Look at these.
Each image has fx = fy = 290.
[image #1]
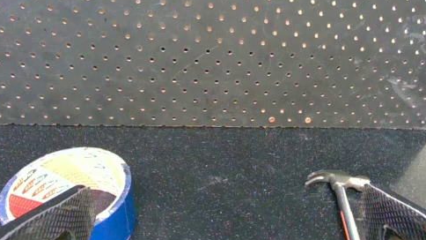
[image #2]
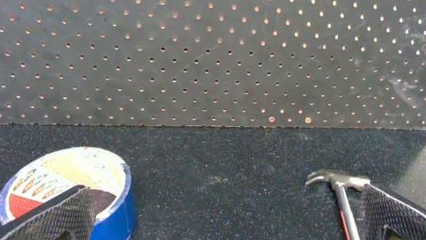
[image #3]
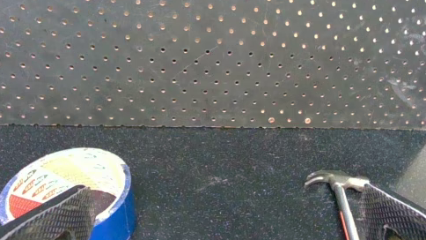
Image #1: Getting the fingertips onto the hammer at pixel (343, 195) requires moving 113mm to the right, 145mm down and 136mm forward.
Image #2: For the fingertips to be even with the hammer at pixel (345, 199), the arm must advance 132mm.
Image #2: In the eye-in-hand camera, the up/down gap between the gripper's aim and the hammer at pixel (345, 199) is 145mm down.
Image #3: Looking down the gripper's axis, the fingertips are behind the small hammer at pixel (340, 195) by 138mm.
